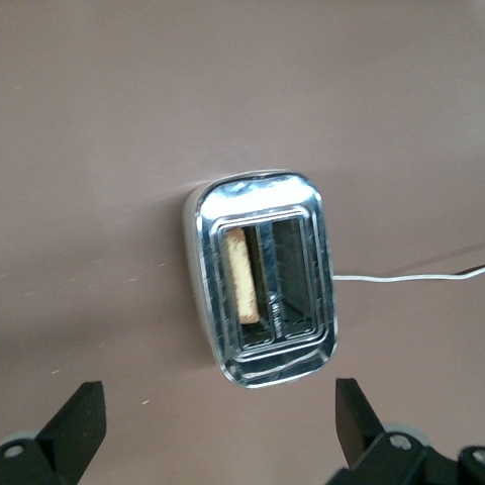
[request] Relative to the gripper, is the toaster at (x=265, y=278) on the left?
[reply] No.
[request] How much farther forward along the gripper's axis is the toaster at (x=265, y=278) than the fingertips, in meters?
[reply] 0.283 meters ahead.
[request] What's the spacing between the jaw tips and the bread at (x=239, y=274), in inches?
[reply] approx 11.0 inches
